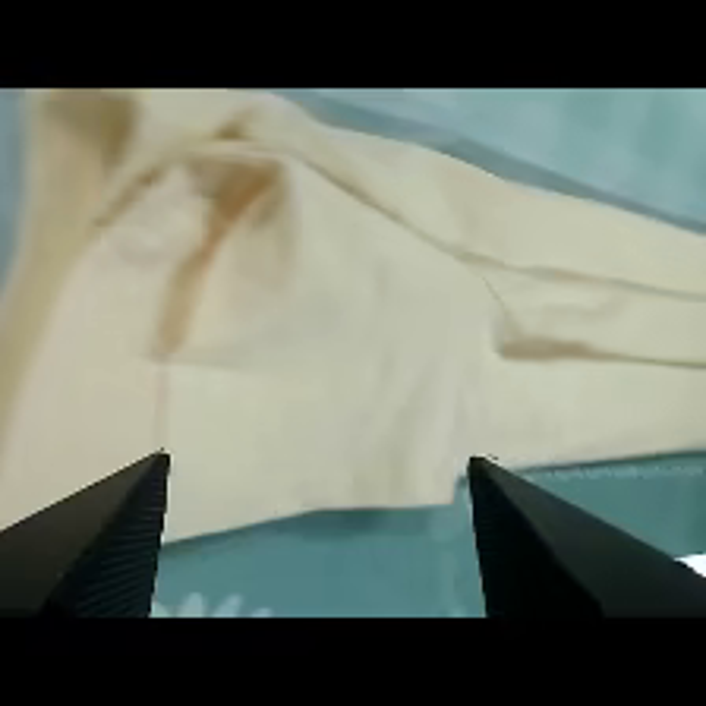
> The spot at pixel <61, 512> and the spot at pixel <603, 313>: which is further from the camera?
the spot at pixel <603, 313>
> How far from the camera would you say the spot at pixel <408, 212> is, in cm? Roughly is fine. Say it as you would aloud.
thirty-seven centimetres
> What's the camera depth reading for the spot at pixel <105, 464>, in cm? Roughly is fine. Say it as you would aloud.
thirty centimetres
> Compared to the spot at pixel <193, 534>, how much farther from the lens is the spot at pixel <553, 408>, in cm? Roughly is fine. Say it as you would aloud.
thirteen centimetres
